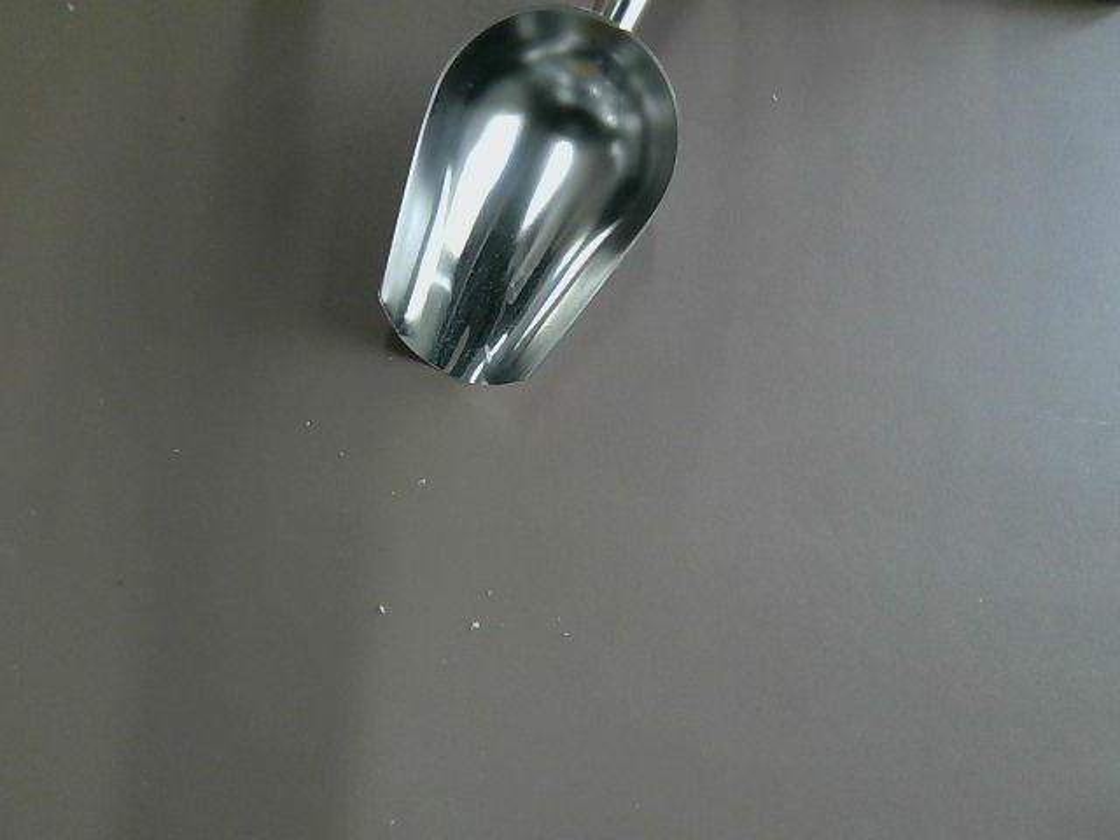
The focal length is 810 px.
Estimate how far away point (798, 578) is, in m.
0.357
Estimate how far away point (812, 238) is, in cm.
36.1
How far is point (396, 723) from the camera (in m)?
0.340
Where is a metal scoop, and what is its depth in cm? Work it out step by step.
Position in the image: (527, 193)
Opposite edges: (415, 144), (649, 222)
Size in the image = √((649 - 415)² + (222 - 144)²) = 247 px
True size ≈ 9.8 cm
Depth = focal length × true size / size in the image = 810 × 9.8 / 247 = 32.1 cm
